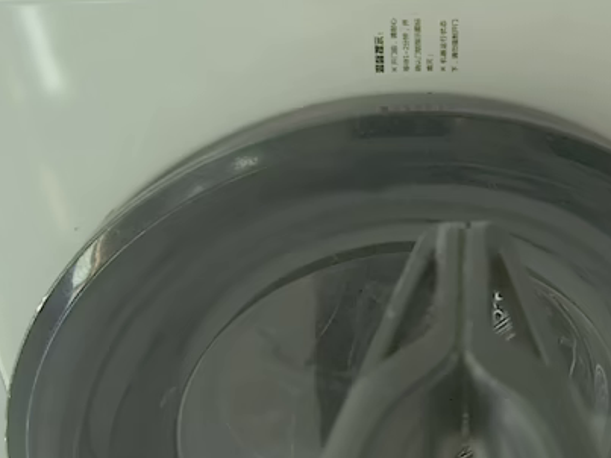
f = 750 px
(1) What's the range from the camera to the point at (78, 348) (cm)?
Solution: ~47.8 cm
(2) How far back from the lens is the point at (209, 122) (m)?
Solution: ~0.443 m
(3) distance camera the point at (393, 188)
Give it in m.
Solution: ~0.427 m
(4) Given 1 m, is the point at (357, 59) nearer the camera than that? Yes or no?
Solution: Yes
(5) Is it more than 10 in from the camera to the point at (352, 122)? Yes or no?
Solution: Yes
